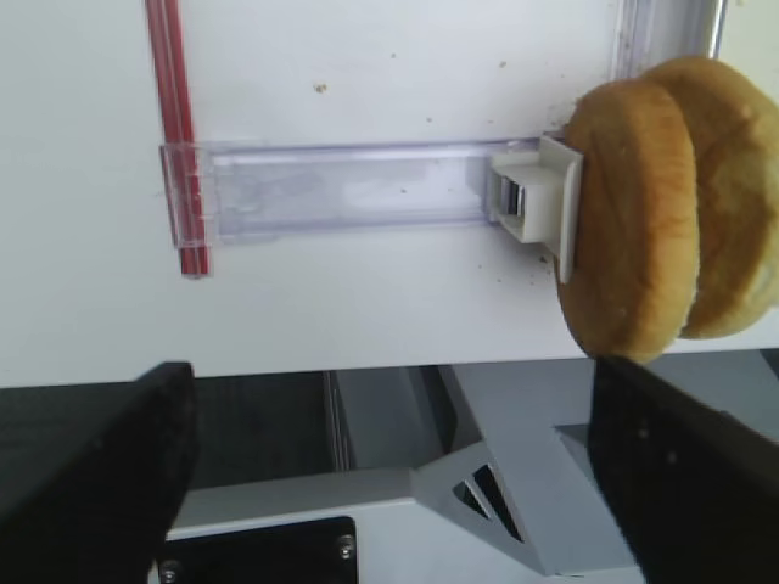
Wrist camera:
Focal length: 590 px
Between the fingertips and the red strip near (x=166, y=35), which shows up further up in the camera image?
the red strip near (x=166, y=35)
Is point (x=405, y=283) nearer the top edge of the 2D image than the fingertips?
yes
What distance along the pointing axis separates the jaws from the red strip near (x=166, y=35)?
~11.7 cm
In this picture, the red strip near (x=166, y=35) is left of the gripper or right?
left
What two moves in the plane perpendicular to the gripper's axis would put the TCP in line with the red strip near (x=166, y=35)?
left: 7.6 cm and up: 6.8 cm
